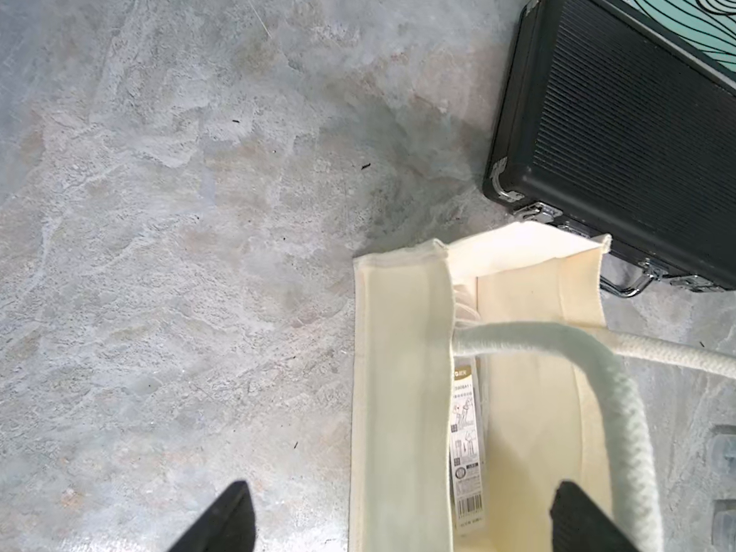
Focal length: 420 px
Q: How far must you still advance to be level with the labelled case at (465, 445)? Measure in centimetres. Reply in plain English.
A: Close to 17.0 cm.
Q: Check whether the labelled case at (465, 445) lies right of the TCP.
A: yes
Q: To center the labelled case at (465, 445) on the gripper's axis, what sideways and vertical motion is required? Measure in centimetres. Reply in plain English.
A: You'd move 5.0 cm right and 18.5 cm down.
